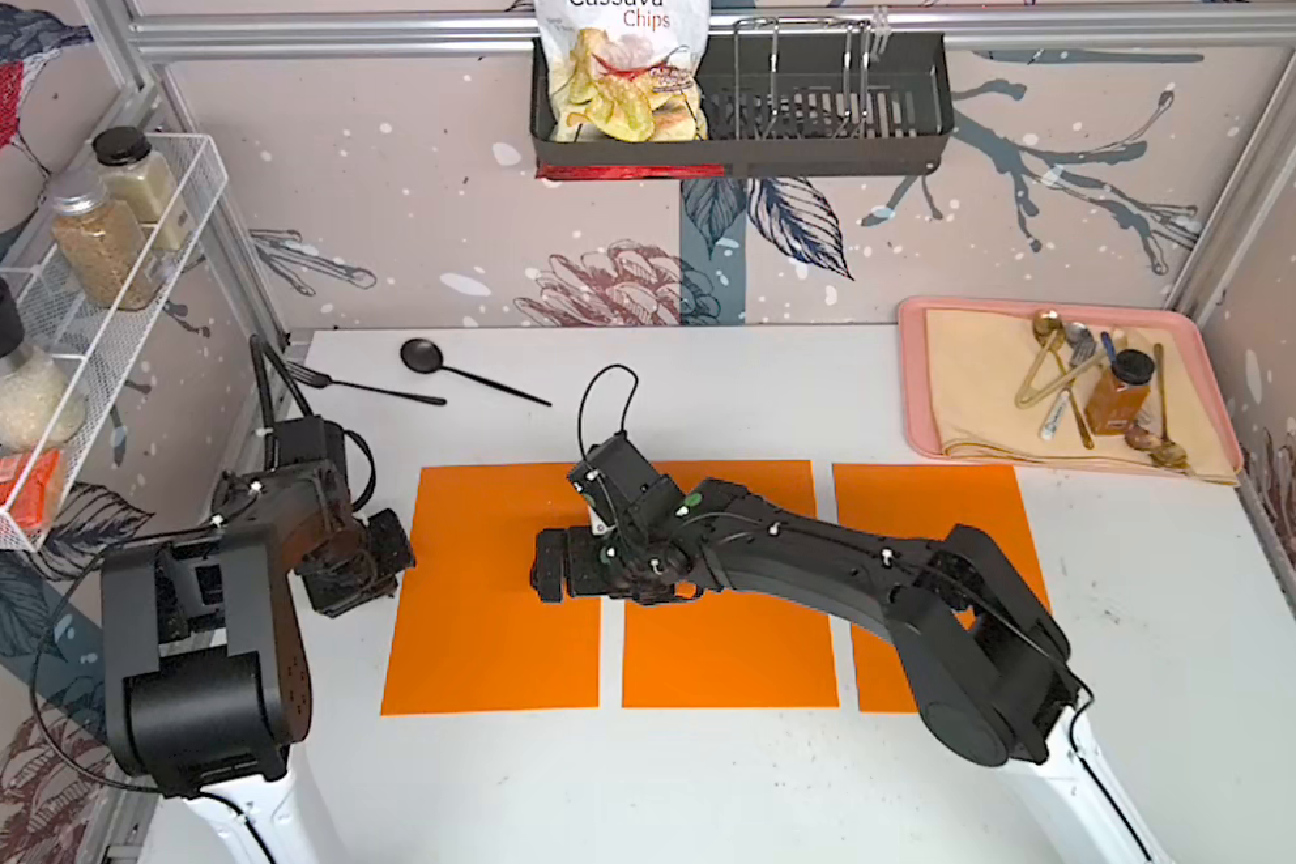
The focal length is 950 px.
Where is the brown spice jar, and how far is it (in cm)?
(97, 239), 76.3 cm
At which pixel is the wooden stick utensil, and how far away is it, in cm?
(1163, 434), 110.6 cm
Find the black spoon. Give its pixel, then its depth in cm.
(421, 354), 118.7 cm
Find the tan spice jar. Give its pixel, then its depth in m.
(135, 171), 0.815 m
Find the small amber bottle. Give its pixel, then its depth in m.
(1116, 400), 1.069 m
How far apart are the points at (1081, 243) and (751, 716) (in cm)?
73.7
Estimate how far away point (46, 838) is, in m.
0.835
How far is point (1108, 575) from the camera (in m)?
1.009
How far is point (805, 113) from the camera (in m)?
1.085
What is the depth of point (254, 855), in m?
0.567
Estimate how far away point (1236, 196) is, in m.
1.100
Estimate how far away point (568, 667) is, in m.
0.935
